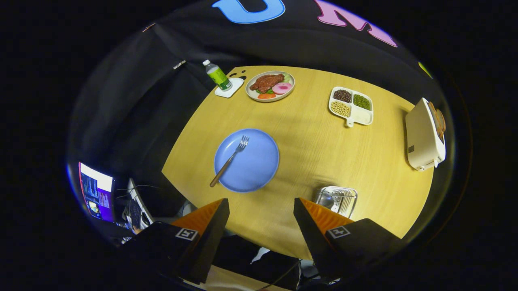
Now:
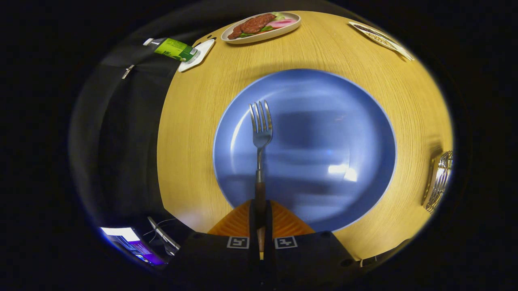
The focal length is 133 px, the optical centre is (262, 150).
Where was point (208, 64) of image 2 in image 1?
[232, 100]
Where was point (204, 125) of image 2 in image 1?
[216, 136]
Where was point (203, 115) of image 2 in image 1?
[218, 131]
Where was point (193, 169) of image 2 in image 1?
[200, 154]
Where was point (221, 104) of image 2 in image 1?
[228, 130]
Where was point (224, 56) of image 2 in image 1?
[242, 101]
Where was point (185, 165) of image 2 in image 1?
[196, 151]
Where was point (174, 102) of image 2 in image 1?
[203, 114]
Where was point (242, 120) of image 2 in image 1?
[232, 142]
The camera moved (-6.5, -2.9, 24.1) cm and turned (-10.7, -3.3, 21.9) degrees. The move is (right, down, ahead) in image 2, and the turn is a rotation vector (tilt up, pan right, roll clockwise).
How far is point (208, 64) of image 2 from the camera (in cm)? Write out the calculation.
In image 1: (232, 100)
Lens distortion: too large to triangulate
Depth by eye ≈ 23.5 cm
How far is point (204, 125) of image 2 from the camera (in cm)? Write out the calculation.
In image 1: (216, 136)
Lens distortion: too large to triangulate
Depth by eye ≈ 21.7 cm
